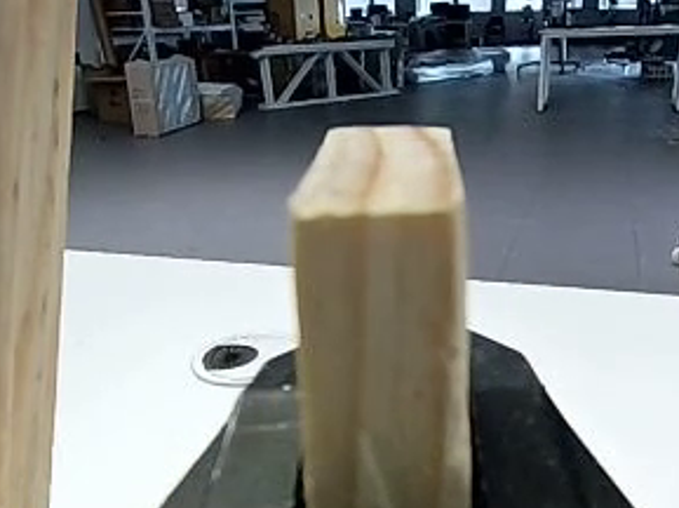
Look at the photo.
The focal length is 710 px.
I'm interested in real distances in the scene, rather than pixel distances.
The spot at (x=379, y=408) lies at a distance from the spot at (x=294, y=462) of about 14 mm.
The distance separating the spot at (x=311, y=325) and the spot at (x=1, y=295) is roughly 65 mm.
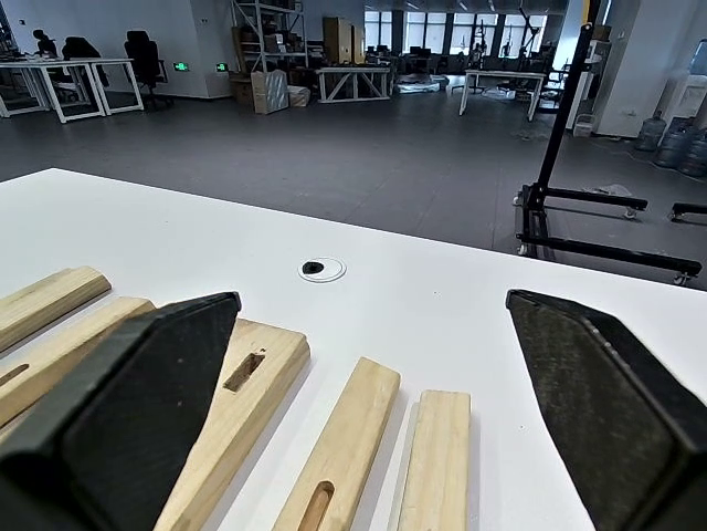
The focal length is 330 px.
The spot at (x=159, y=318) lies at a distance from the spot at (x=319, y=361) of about 234 mm.
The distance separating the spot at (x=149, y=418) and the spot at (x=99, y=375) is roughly 13 mm.
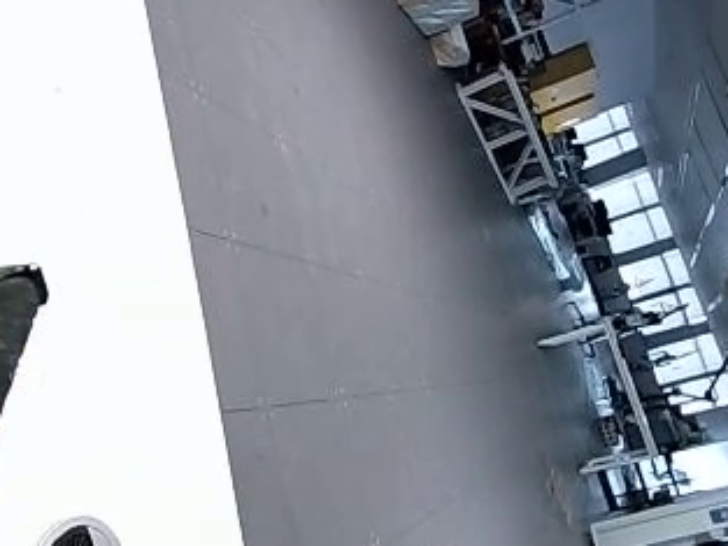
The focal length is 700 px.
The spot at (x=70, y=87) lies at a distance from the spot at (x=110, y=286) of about 134 mm.
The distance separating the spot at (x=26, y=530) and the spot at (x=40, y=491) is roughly 19 mm.
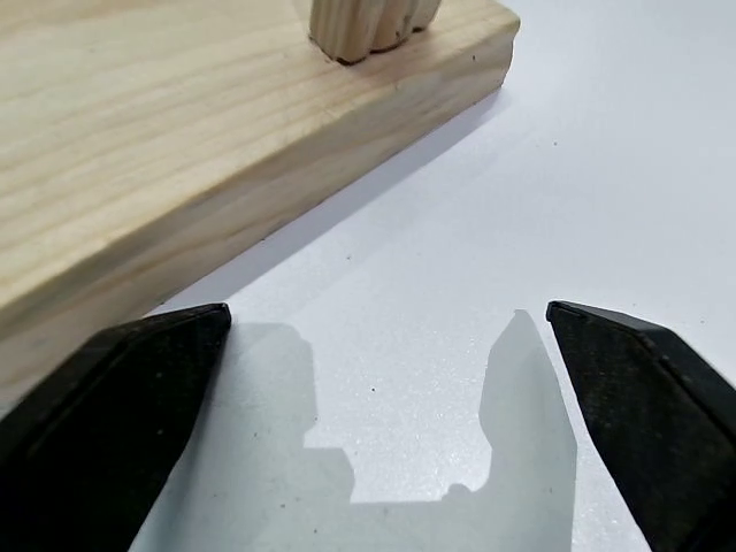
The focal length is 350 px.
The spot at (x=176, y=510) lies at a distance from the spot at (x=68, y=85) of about 114 mm.
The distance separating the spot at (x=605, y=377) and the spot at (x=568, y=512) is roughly 40 mm.
